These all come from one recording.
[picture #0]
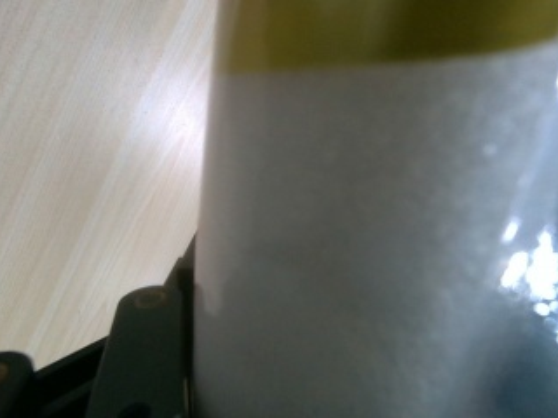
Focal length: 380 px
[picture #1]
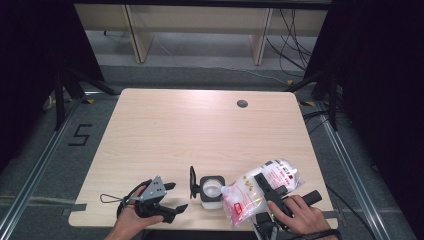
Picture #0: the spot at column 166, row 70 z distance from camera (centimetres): 25.0
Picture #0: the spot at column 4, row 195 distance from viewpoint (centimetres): 18.0
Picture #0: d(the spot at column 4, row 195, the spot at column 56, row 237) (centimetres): 4.9
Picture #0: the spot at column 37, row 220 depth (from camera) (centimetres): 20.5
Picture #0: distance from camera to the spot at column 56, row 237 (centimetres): 22.4
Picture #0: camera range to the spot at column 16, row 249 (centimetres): 20.1
